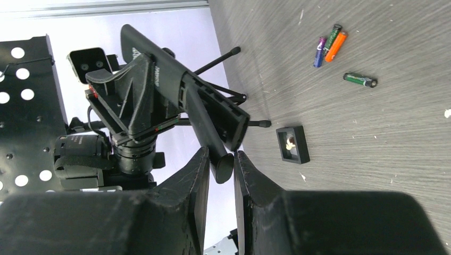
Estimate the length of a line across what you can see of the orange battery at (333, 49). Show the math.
Actual span ≈ 4.2 cm
Edges: (327, 61), (344, 32)
Span in pixels = sqrt((344 - 327)^2 + (61 - 32)^2) = 34 px
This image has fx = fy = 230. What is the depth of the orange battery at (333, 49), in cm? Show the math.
Depth = focal length * actual span / span in pixels = 230 * 4.2 / 34 = 28.4 cm
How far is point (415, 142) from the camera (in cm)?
24.0
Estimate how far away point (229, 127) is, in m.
0.16
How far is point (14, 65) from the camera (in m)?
0.46
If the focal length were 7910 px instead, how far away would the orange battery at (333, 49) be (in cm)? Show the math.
Depth = focal length * actual span / span in pixels = 7910 * 4.2 / 34 = 977.1 cm
